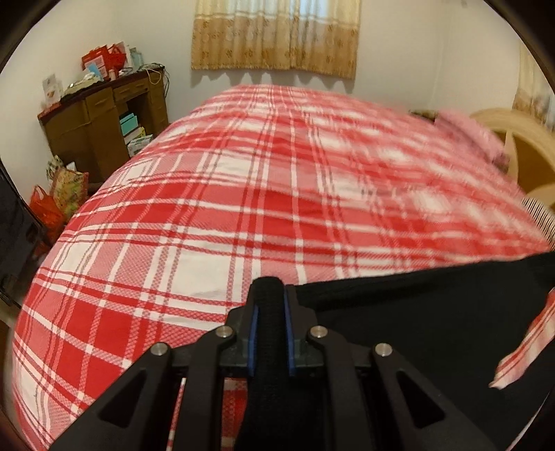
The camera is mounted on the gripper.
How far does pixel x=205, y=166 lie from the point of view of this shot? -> It's about 26 cm away.
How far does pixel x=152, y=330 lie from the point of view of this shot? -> It's about 12 cm away.
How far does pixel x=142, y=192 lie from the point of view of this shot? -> It's about 22 cm away.
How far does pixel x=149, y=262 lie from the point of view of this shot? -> It's about 16 cm away.
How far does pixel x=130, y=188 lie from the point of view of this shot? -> It's about 23 cm away.
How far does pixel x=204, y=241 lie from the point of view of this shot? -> It's about 18 cm away.
